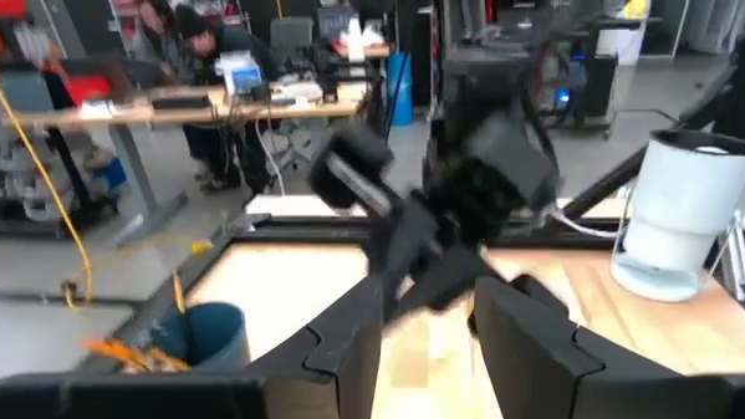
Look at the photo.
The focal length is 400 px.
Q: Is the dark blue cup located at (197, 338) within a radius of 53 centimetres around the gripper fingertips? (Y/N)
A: Y
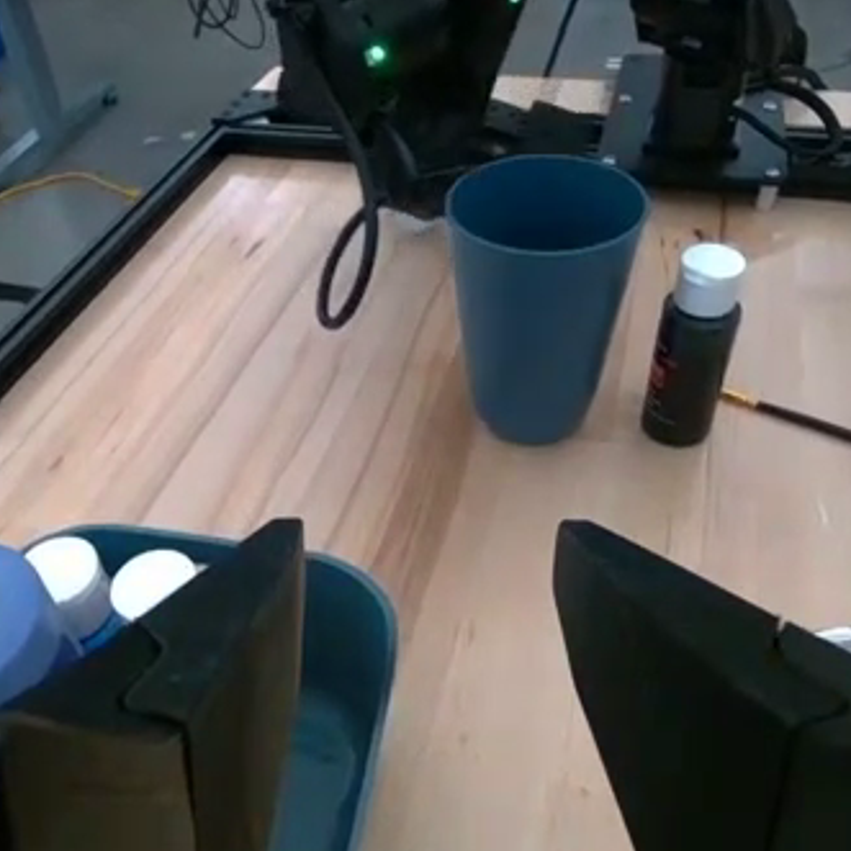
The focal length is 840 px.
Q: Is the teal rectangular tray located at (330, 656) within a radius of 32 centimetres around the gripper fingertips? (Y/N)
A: Y
